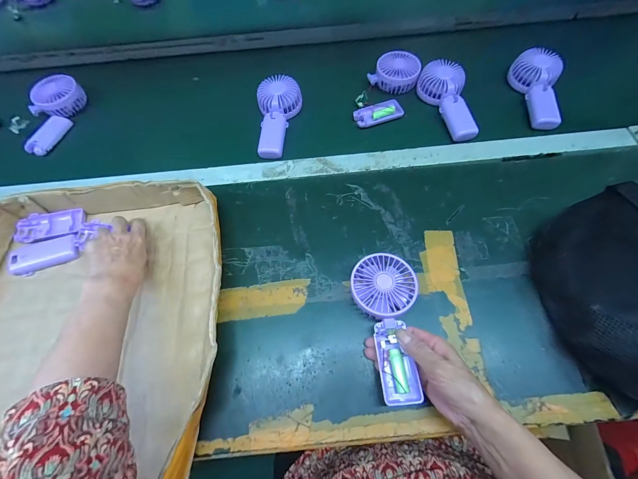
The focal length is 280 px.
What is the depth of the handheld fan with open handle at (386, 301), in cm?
36.2
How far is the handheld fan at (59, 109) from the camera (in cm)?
57.5
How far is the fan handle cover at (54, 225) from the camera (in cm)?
45.3
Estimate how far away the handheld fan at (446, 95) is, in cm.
53.1
